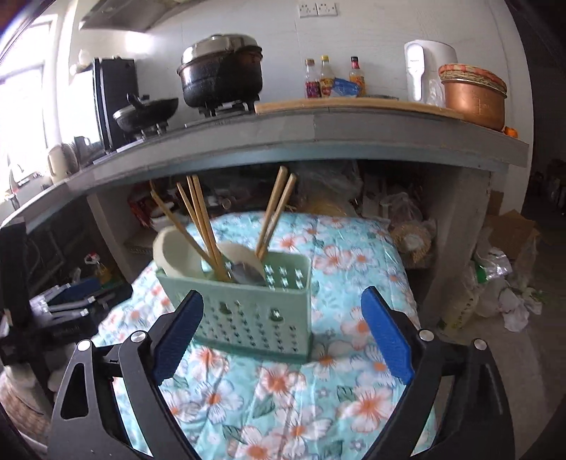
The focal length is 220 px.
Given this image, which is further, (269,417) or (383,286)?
(383,286)

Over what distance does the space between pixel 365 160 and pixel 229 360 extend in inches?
35.30

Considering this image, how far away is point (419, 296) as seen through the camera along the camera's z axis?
2.184ft

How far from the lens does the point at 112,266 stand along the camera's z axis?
993 millimetres

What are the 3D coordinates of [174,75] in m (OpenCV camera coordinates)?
(-0.582, -0.869, 0.854)

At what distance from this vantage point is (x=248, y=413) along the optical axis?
19.7 cm

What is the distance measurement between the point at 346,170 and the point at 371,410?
0.56m

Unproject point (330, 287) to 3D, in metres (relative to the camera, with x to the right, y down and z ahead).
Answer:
(0.085, 0.090, 0.353)

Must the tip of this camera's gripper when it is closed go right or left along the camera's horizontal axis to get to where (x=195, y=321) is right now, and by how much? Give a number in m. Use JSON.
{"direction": "left", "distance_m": 0.047}

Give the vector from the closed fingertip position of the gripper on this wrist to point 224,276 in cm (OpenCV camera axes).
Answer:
(-7.1, 1.8, 13.5)

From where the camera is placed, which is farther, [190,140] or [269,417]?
[190,140]

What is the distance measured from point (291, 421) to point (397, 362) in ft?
0.68

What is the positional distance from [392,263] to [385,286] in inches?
2.85

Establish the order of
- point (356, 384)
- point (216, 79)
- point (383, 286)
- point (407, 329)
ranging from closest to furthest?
point (407, 329), point (356, 384), point (383, 286), point (216, 79)

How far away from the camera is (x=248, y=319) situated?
22.9 cm

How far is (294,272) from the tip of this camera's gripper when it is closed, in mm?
125

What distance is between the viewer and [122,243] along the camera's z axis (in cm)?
88.6

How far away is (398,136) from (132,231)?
1.18 metres

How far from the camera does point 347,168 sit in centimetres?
57.7

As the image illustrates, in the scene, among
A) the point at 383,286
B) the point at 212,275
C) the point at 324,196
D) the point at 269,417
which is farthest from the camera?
the point at 324,196

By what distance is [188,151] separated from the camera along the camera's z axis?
474 millimetres

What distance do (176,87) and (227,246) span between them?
118.1 centimetres

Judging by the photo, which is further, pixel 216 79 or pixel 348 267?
pixel 216 79

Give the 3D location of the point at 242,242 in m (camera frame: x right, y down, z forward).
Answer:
(-0.087, 0.021, 0.488)

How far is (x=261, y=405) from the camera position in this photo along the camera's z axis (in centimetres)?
20.6

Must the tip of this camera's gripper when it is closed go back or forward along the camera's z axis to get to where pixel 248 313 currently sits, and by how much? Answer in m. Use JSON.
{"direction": "forward", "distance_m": 0.092}

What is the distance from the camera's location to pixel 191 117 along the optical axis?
3.214ft
